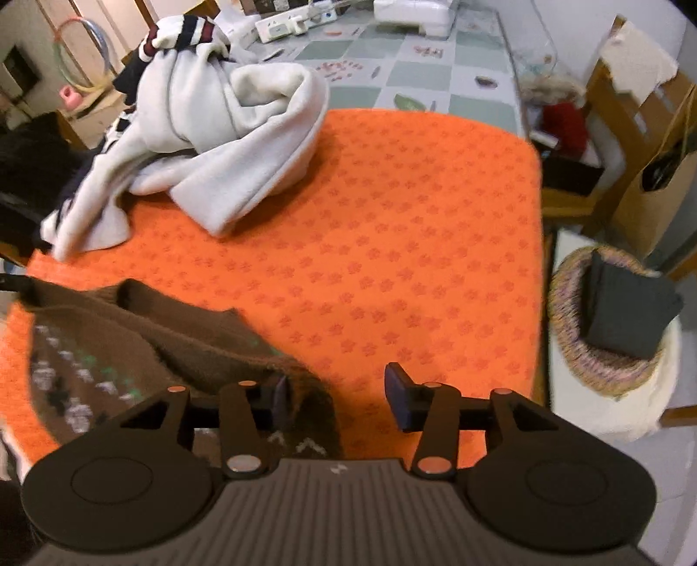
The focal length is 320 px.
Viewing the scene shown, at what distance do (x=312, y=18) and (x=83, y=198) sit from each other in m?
0.64

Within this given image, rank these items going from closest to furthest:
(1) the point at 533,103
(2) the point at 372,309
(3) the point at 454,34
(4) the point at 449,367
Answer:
(4) the point at 449,367 → (2) the point at 372,309 → (3) the point at 454,34 → (1) the point at 533,103

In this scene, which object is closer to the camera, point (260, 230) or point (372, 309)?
point (372, 309)

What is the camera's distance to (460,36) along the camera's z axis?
478 mm

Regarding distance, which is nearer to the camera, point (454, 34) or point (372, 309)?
point (372, 309)

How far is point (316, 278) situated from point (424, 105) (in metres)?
0.29

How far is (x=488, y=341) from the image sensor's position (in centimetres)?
23.8

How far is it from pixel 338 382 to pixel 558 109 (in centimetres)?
90.9

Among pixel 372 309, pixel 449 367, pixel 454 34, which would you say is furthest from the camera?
pixel 454 34

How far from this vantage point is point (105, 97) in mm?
2058

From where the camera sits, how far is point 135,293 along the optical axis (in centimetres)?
29.9

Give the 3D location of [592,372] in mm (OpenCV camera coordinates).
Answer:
(513, 174, 479)

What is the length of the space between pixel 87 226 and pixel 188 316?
25.5 cm

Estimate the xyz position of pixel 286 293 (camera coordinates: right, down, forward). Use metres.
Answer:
(-0.047, 0.007, 0.287)

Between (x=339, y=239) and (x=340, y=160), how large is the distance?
0.11 meters

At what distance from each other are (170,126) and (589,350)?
78.6 cm

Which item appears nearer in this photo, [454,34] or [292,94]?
[292,94]

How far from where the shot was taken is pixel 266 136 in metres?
0.24

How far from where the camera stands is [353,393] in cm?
24.0

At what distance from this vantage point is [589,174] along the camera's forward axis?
587mm

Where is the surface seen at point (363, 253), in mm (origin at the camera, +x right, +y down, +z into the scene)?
(22, -30, 291)

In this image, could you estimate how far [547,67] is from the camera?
2.145ft

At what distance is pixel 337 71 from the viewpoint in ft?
1.50
